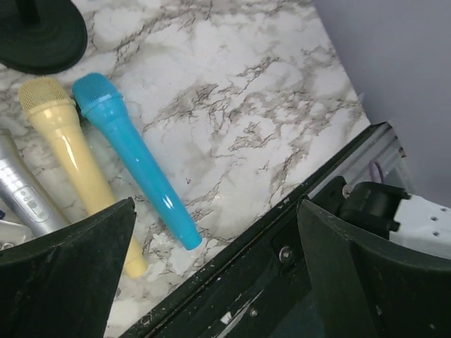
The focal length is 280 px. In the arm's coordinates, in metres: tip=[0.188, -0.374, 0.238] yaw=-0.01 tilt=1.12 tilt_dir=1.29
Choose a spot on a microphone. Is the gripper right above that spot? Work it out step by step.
Microphone: at (102, 105)
Where the gripper would land: (138, 215)
Error right in the picture: about -0.052 m
Error up in the picture: about 0.114 m
Picture right, in the arm's axes = (cos(yaw), sin(yaw)) = (cos(-0.01), sin(-0.01)) = (1.000, -0.010)
Picture up, in the arm's axes = (-sin(yaw), cos(yaw)) = (0.010, 1.000)
Move = error right * picture right + error up * picture up = -0.052 * (1.000, -0.010) + 0.114 * (0.010, 1.000) = (-0.051, 0.115) m
Goal = tip + move = (0.188, -0.374) + (-0.051, 0.115) = (0.137, -0.259) m
Distance to move = sqrt((-0.051)^2 + 0.115^2) = 0.126 m
Lined up (within 0.02 m)? 0.126 >= 0.02, so no
